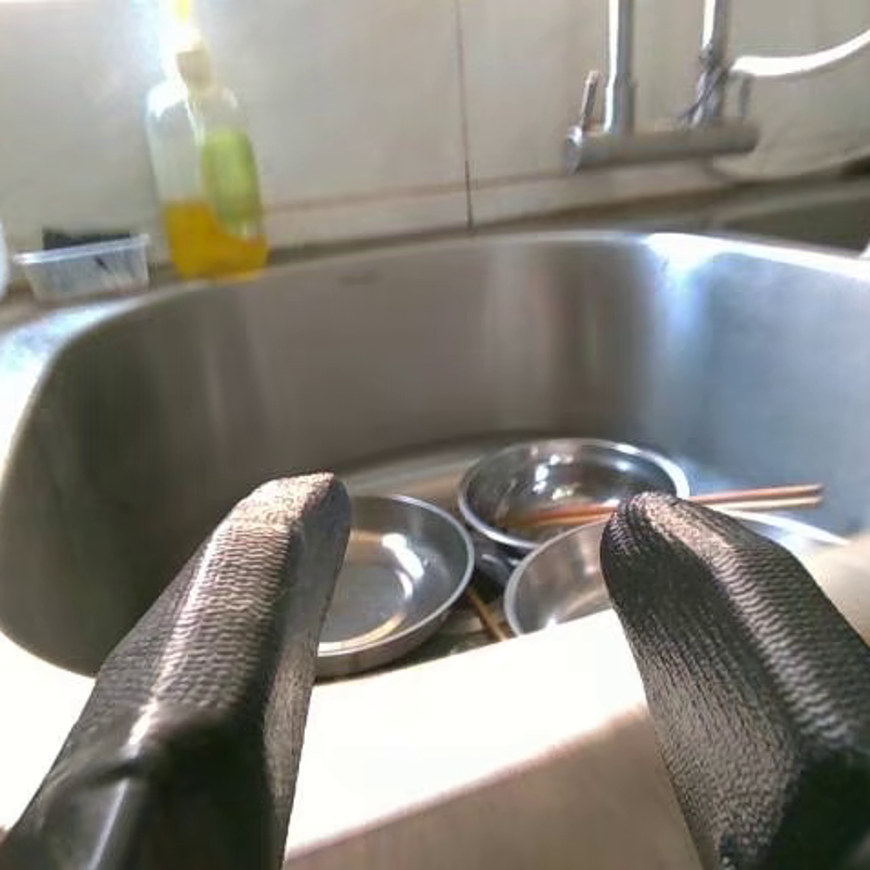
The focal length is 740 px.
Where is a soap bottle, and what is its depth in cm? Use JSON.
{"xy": [199, 145], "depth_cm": 49.3}
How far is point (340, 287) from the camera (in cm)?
56.1
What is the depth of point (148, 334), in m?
0.477
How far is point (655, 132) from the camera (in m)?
0.553
